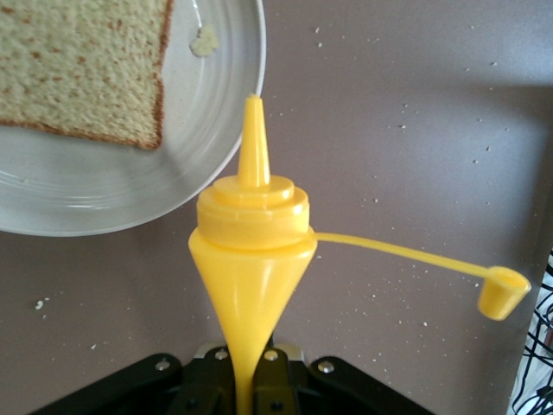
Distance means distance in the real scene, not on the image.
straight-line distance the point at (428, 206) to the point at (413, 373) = 9.8 inches
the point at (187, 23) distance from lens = 7.3 inches
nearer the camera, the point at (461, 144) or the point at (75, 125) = The point at (75, 125)
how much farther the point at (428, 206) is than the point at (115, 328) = 3.6 inches
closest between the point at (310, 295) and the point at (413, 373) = The point at (310, 295)
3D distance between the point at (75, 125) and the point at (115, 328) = 5.9 inches
